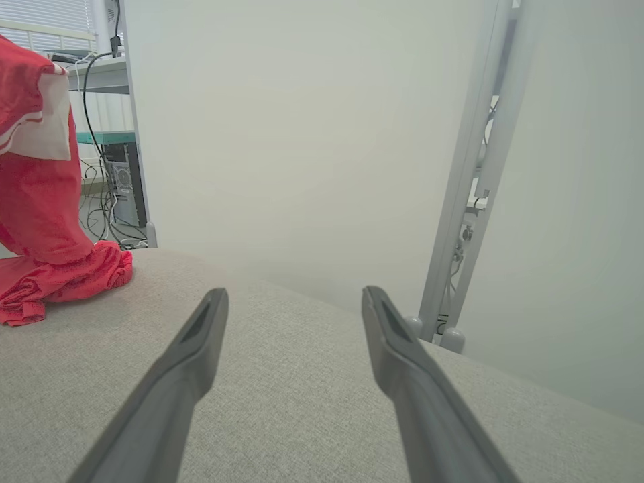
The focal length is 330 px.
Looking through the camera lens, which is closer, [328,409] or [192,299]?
[328,409]

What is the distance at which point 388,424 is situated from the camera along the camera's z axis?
23.6 centimetres

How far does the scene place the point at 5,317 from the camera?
304 mm

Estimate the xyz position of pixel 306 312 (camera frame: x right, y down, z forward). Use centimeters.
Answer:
(-2.0, 8.6, 39.7)

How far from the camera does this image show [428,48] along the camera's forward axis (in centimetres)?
53.2

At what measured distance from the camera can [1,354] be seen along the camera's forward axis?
263mm

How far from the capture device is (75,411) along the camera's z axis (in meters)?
0.215

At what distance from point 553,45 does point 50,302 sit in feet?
2.319

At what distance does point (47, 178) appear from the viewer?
311 millimetres

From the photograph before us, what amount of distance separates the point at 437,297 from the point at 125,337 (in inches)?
20.10

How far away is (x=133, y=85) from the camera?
0.941 m

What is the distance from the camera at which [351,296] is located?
2.323 feet

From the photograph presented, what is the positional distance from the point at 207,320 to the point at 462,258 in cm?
56.5

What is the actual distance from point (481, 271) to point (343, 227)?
0.857 ft

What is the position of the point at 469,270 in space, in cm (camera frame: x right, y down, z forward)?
(24.8, 4.9, 57.9)

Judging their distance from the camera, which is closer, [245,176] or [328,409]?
[328,409]

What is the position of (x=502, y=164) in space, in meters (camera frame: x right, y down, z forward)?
(0.265, -0.113, 0.523)

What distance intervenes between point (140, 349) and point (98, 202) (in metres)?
1.903

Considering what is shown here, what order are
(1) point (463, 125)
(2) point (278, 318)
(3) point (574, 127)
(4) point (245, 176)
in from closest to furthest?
(2) point (278, 318), (3) point (574, 127), (1) point (463, 125), (4) point (245, 176)

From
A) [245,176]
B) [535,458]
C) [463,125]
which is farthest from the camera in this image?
[245,176]

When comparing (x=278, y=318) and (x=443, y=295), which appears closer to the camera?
(x=278, y=318)

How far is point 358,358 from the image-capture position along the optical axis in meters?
0.313

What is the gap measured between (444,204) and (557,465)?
411mm
